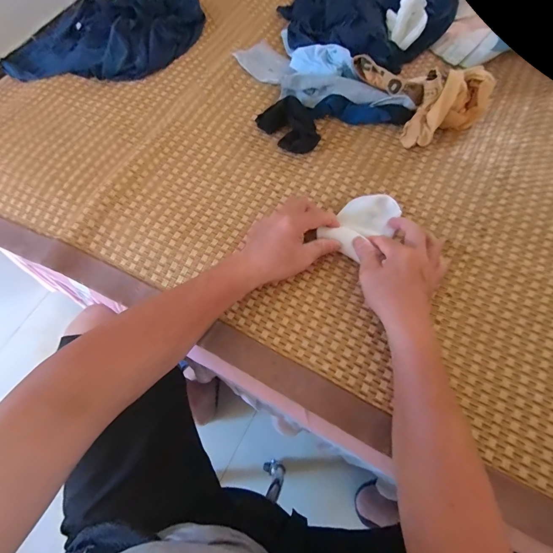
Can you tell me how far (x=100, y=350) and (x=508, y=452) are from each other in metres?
0.459

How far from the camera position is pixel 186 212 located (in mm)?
492

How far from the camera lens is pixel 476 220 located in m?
0.468

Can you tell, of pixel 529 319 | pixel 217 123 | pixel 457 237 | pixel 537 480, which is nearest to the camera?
pixel 537 480

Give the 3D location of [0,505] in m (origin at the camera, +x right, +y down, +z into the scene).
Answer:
(-0.190, 0.158, 0.217)

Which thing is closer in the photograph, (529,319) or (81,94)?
(529,319)

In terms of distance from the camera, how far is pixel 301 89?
534 millimetres

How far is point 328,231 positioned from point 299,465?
0.663m

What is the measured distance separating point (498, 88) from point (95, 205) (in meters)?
0.725

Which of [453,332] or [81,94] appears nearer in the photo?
[453,332]

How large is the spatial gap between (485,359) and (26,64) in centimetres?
99.4

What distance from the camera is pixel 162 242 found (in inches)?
18.62

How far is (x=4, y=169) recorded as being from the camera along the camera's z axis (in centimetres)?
53.9

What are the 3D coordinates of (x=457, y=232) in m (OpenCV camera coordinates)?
(0.267, -0.064, 0.464)

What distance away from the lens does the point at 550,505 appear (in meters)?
0.341

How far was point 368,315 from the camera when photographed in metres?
0.426

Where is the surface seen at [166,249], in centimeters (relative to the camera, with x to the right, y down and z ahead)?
(-16.5, -4.1, 47.0)

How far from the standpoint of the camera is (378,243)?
42.9 centimetres

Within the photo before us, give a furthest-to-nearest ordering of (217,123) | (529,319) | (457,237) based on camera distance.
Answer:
(217,123) → (457,237) → (529,319)

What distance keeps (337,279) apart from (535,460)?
304 mm

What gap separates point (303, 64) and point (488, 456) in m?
0.649

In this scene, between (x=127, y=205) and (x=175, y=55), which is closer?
(x=127, y=205)

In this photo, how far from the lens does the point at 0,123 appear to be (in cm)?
57.2
